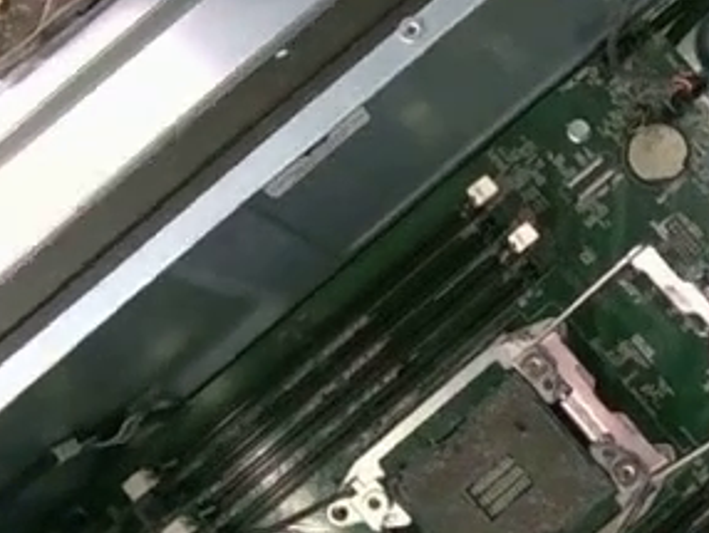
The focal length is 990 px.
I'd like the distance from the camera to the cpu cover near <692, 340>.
The distance from the camera to the cpu cover near <692, 340> is 12.5 in.
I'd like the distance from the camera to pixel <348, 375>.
The distance from the camera to pixel <348, 375> is 13.2 in.
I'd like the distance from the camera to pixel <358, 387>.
The distance from the camera to pixel <358, 387> is 13.1 in.
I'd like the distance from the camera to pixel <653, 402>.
The distance from the camera to pixel <653, 402> is 12.5 in.
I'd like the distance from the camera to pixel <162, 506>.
The distance from the camera to pixel <162, 506> is 12.8 in.
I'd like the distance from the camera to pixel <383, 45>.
The distance from the camera to pixel <383, 45> is 7.6 in.
